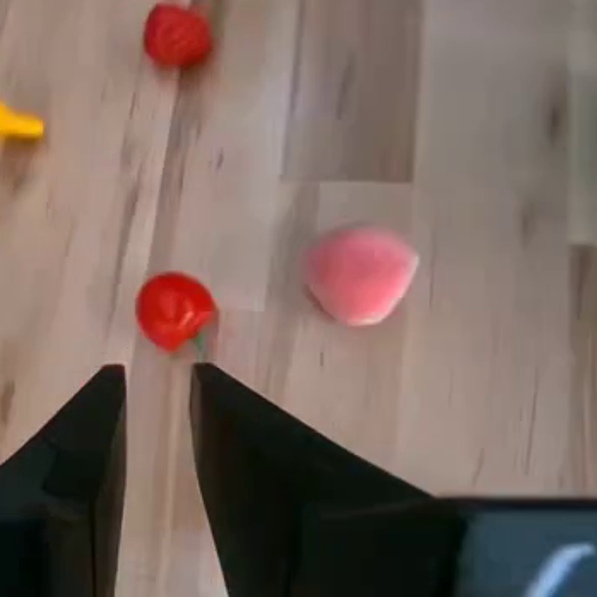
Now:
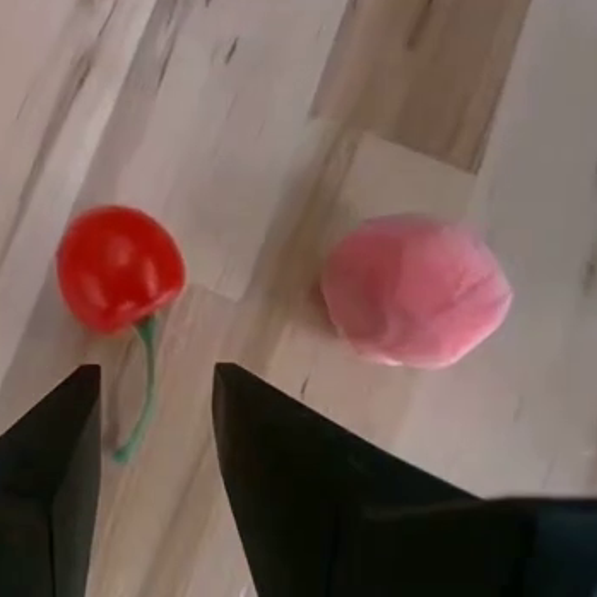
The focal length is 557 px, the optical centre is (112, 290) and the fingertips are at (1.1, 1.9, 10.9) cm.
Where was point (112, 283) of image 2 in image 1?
[167, 318]
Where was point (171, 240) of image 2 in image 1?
[200, 283]
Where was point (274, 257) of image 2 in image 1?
[278, 277]
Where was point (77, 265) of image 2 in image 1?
[146, 313]
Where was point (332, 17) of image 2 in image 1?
[280, 117]
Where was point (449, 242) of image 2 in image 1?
[359, 237]
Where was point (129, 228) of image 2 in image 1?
[172, 283]
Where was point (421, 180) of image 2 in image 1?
[370, 198]
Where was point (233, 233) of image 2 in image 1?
[246, 269]
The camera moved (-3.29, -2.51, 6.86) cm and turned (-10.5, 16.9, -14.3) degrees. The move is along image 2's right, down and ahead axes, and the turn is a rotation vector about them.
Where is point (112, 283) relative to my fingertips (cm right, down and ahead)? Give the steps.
Match in image 1: (167, 318)
Lens distortion: small
With the camera's turn undone = (167, 318) rotated by (10.5, -16.9, 14.3) degrees = (6, 208)
Shift in x = 6 − 112 = -106 px
Pixels from centre = 6 − 112 = -106 px
Depth = (focal length × move right − pixels from centre × move ahead) ÷ shift = (557 × (-3.29) − (-106) × 6.86) ÷ (-106) = (-1832.53 − (-727.16)) ÷ (-106) = -1105.37 ÷ (-106) = 10.4 cm
Right of the camera = (x − centre x) × depth ÷ focal length = (112 − 112) × 10.4 ÷ 557 = 0.0 cm
Down from the camera = (y − centre y) × depth ÷ focal length = (283 − 290) × 10.4 ÷ 557 = -0.1 cm
Offset = (right, down, depth) − fingertips = (0.0, -0.1, 10.4) − (1.1, 1.9, 10.9) = (-1.1, -2.0, -0.5) cm
Is that point where the fingertips would close? no
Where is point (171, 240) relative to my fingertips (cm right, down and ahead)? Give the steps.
Match in image 1: (200, 283)
Lens distortion: small
With the camera's turn undone = (200, 283) rotated by (10.5, -16.9, 14.3) degrees = (48, 182)
Shift in x = 48 − 171 = -123 px
Pixels from centre = 48 − 112 = -64 px
Depth = (focal length × move right − pixels from centre × move ahead) ÷ shift = (557 × (-3.29) − (-64) × 6.86) ÷ (-123) = (-1832.53 − (-439.04)) ÷ (-123) = -1393.49 ÷ (-123) = 11.3 cm
Right of the camera = (x − centre x) × depth ÷ focal length = (171 − 112) × 11.3 ÷ 557 = 1.2 cm
Down from the camera = (y − centre y) × depth ÷ focal length = (240 − 290) × 11.3 ÷ 557 = -1.0 cm
Offset = (right, down, depth) − fingertips = (1.2, -1.0, 11.3) − (1.1, 1.9, 10.9) = (0.1, -2.9, 0.4) cm
Is that point where the fingertips would close? no
